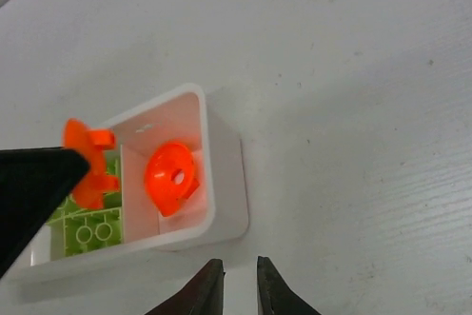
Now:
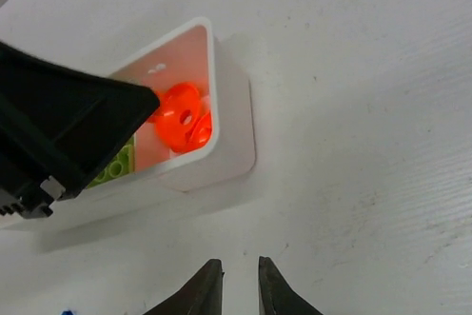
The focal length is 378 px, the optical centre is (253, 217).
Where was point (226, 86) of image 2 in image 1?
[219, 154]
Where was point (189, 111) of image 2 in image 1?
[181, 170]
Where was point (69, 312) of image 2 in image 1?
out of view
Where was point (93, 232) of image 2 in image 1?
[79, 286]
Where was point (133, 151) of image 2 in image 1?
[122, 215]
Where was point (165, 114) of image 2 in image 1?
[155, 175]
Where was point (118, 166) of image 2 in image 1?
[106, 228]
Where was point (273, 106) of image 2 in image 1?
[266, 166]
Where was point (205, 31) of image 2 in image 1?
[196, 98]
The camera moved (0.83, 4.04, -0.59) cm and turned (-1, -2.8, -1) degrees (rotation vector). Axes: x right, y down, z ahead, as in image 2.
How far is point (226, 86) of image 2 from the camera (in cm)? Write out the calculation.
Match in image 1: (219, 154)
Lens distortion: small
With the camera's turn undone = (219, 154) rotated by (1, 2.8, 1) degrees = (239, 147)
Shift in y = 147 - 86 = 61 px
Pixels from centre = 147 - 217 = -70 px
Depth = (focal length × move down - pixels from centre × move ahead) / shift = (378 × 4.04 - (-70) × (-0.59)) / 61 = (1527.12 - 41.3) / 61 = 1485.82 / 61 = 24.4 cm
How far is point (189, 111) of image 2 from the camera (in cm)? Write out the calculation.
Match in image 1: (181, 170)
Lens distortion: small
With the camera's turn undone = (181, 170) rotated by (1, 2.8, 1) degrees = (201, 163)
Shift in y = 163 - 111 = 52 px
Pixels from centre = 163 - 217 = -54 px
Depth = (focal length × move down - pixels from centre × move ahead) / shift = (378 × 4.04 - (-54) × (-0.59)) / 52 = (1527.12 - 31.86) / 52 = 1495.26 / 52 = 28.8 cm
